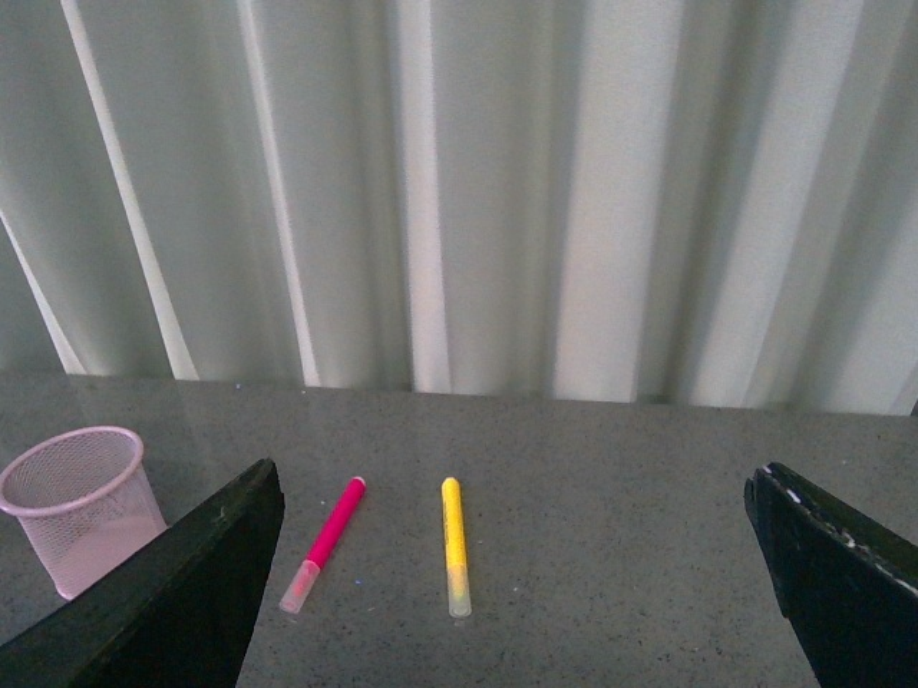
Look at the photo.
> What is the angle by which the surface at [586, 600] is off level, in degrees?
0°
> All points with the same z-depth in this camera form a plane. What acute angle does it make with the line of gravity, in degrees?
28°
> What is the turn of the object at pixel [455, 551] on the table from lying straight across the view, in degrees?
86°
